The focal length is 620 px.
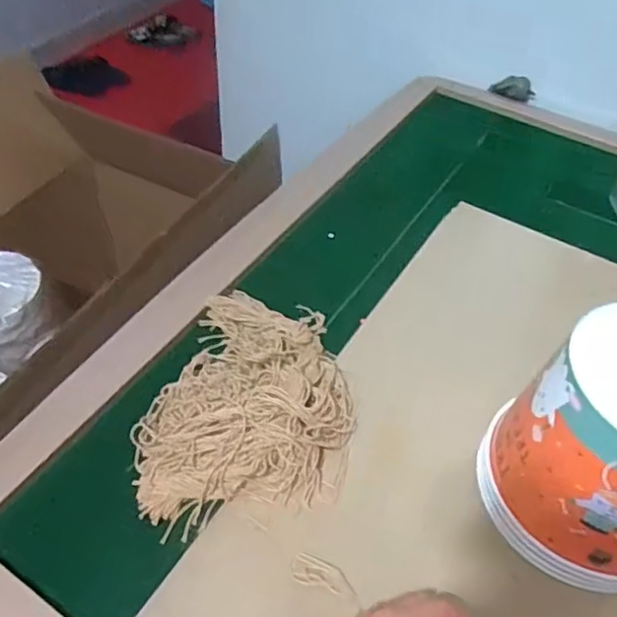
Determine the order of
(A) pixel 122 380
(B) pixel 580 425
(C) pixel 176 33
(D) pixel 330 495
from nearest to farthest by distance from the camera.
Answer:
1. (B) pixel 580 425
2. (D) pixel 330 495
3. (A) pixel 122 380
4. (C) pixel 176 33

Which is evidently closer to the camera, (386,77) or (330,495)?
(330,495)

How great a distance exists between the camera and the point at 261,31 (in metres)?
1.204

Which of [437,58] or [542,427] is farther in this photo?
[437,58]

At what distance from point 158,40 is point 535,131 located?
6.781 ft

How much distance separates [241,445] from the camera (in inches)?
19.02

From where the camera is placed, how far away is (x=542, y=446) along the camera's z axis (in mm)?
426

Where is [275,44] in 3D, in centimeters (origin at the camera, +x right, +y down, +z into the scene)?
(-6.6, -52.3, 122.8)

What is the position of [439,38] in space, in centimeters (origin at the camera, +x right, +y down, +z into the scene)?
(25.3, -52.3, 120.1)

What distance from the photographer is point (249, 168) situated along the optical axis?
96.5 centimetres

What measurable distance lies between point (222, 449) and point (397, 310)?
10.05 inches

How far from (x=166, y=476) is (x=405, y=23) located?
3.420 ft

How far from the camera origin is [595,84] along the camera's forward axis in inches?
42.42

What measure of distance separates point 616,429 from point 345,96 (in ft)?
3.557

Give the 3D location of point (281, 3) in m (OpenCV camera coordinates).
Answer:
(-0.052, -0.586, 1.188)

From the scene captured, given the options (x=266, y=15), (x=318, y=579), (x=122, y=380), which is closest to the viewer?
(x=318, y=579)

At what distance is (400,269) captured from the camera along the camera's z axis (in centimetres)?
67.4

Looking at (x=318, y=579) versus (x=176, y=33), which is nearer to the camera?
(x=318, y=579)

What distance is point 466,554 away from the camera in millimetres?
469

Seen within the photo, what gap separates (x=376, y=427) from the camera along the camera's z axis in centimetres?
54.2

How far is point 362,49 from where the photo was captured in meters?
1.261

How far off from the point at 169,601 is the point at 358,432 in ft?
0.653

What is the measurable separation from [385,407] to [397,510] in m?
0.100
